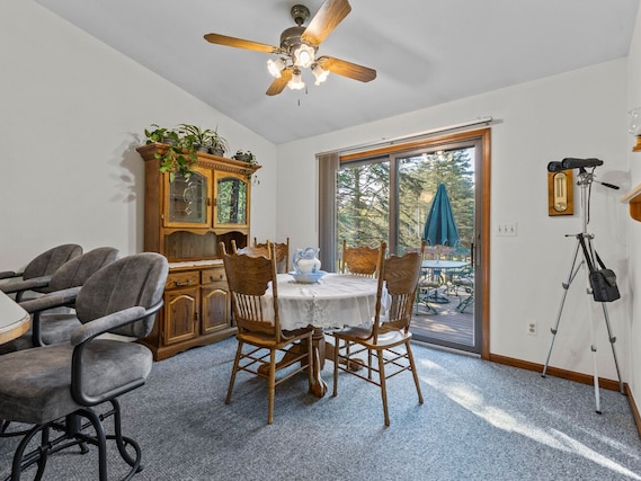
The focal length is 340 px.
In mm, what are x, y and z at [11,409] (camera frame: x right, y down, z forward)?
(-1009, 552, 1093)

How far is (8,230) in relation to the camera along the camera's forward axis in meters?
2.52

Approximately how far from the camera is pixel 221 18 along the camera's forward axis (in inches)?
99.6

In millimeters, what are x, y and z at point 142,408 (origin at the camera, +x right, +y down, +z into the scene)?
(-1119, 1054, 2124)

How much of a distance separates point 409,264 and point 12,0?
3503 mm

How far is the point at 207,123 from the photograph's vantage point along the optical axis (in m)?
3.83

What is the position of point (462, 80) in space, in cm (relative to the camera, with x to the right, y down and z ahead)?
(116, -131, 285)

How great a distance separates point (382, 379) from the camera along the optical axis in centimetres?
203

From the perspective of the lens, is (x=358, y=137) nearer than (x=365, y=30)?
No

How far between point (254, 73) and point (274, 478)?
307 cm

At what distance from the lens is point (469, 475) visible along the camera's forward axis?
158cm

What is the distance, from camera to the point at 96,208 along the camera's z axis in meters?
3.00

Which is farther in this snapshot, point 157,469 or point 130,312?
point 157,469

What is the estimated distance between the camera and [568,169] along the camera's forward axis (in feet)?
7.99

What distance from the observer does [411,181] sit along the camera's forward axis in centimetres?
357

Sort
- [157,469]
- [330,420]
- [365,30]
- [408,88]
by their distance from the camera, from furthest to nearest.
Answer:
1. [408,88]
2. [365,30]
3. [330,420]
4. [157,469]

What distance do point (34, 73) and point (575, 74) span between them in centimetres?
413

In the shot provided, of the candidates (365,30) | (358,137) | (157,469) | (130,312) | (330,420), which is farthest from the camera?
(358,137)

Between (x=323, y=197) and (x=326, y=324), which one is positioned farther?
(x=323, y=197)

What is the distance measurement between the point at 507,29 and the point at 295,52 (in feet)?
4.66

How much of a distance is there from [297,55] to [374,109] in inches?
62.9

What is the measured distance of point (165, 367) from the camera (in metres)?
2.77

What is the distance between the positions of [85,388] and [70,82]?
279cm
